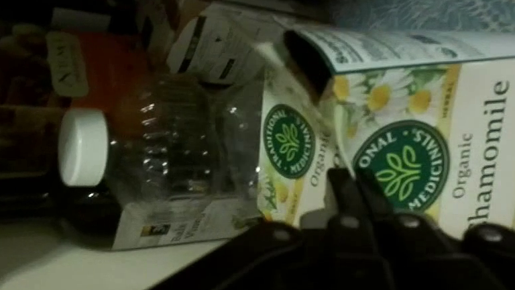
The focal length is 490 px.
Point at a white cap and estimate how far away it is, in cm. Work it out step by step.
Location: (84, 148)
Endpoints: (83, 108), (83, 186)
Size in the image = 186 - 108 = 78 px
Real size ~ 4.0 cm
Depth = focal length * real size / size in the image = 490 * 4.0 / 78 = 25.1 cm
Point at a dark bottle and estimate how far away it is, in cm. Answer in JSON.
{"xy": [6, 201], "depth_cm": 28.9}
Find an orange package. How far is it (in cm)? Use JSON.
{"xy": [39, 90], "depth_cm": 31.5}
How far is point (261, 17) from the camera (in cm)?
35.4
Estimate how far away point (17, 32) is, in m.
0.34
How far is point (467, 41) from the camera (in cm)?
18.6
